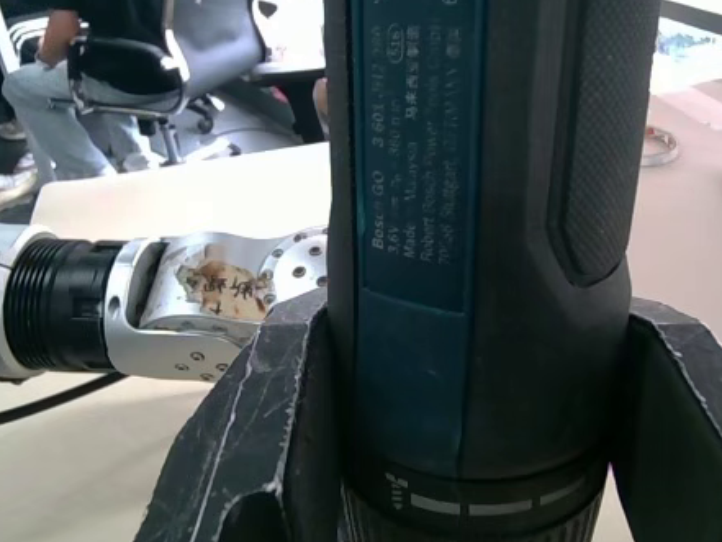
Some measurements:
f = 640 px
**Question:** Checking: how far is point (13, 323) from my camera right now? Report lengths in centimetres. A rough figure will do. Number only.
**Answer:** 29

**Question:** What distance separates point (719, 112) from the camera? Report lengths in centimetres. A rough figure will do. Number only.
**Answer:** 68

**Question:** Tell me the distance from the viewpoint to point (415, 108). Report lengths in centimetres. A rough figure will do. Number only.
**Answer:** 6

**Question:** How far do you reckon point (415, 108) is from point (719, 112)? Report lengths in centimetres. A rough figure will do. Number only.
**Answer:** 75

